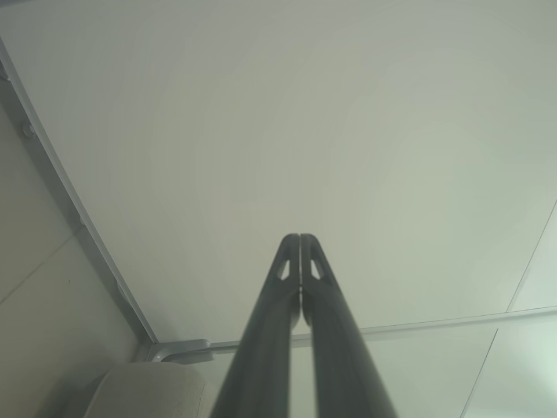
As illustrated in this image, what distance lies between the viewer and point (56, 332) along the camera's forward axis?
0.640 meters

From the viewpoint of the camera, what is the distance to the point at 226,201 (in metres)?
0.641

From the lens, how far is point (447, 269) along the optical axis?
73.1 centimetres

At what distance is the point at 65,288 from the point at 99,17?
57.0 cm

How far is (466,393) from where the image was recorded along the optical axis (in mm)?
1095

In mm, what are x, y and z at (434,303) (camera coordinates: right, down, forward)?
(458, 281, 808)

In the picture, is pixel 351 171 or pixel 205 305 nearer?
pixel 351 171

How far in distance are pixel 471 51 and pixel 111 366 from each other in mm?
1108

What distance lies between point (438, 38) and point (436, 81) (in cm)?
7.1

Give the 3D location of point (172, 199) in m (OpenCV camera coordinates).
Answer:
(-0.231, -0.021, 0.644)

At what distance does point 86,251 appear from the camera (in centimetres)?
75.2

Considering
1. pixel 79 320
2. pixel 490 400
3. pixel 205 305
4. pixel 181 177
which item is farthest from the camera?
pixel 490 400

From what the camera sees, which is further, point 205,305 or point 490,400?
point 490,400

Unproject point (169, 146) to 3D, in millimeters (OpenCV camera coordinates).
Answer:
(-215, -124, 576)

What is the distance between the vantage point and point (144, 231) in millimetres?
698

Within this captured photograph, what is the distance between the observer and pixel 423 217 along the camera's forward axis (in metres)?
0.642

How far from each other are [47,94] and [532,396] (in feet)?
6.206

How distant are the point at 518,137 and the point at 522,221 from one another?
0.233 meters

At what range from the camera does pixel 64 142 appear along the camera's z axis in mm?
583

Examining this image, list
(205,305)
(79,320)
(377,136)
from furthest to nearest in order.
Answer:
(205,305), (79,320), (377,136)

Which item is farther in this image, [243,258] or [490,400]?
[490,400]

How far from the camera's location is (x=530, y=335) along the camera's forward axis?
861 mm

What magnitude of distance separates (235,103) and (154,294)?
1.926 feet
